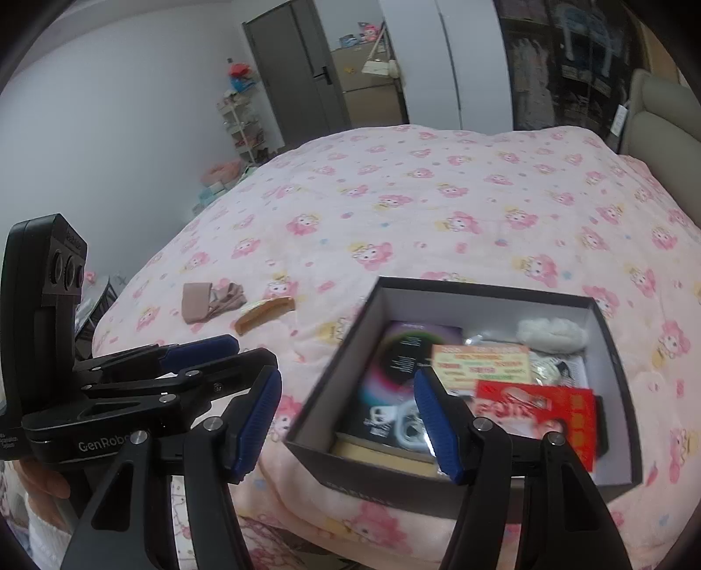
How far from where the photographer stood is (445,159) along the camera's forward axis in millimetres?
781

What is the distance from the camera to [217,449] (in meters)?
0.063

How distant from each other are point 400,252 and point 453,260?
0.105m

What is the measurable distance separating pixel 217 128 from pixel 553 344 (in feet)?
8.892

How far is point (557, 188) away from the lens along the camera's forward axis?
549 millimetres

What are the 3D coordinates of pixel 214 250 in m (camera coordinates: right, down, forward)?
(-0.370, -0.138, 0.682)

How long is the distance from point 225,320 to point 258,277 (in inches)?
4.79

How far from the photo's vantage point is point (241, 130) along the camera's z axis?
6.543 ft

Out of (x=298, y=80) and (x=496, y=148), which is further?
(x=298, y=80)

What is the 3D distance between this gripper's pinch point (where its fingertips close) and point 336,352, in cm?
13.7

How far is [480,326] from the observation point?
1.052 ft

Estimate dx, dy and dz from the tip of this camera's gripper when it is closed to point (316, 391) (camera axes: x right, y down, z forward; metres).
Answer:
(-0.028, 0.043, 0.097)

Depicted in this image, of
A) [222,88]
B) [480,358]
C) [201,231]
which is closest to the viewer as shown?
[480,358]

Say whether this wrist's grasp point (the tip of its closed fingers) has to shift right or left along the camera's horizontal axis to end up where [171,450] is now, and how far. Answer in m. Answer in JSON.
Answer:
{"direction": "left", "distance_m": 0.054}

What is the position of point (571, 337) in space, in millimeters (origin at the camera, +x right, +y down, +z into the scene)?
(258, 43, 232)

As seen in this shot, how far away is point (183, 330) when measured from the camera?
48.9 cm

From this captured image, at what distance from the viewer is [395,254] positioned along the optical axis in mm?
518

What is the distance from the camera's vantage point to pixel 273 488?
0.255m

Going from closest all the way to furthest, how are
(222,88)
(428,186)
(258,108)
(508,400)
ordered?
(508,400)
(428,186)
(222,88)
(258,108)

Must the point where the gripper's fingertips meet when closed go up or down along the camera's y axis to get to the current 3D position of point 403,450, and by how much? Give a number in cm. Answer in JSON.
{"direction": "down", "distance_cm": 10.0}

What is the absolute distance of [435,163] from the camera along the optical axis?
0.775 metres

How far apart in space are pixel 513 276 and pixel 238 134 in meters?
2.567

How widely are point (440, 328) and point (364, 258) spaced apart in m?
0.242

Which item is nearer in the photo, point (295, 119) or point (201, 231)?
point (201, 231)

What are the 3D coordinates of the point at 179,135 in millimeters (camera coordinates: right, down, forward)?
(-1394, -1367, 1613)

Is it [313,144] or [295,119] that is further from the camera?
[295,119]

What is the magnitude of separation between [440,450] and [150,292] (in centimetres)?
81.7
